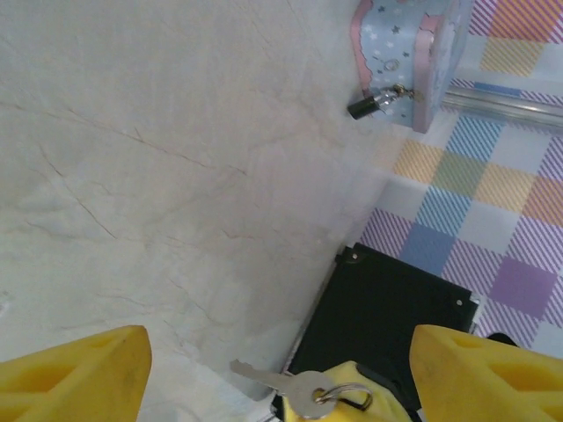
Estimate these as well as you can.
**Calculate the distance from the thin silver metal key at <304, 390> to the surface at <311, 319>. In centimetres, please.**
approximately 44.0 cm

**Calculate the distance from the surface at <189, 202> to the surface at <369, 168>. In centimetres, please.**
approximately 40.1 cm

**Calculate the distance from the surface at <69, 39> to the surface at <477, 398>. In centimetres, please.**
approximately 16.0 cm

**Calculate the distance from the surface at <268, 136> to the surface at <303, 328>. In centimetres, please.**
approximately 38.5 cm

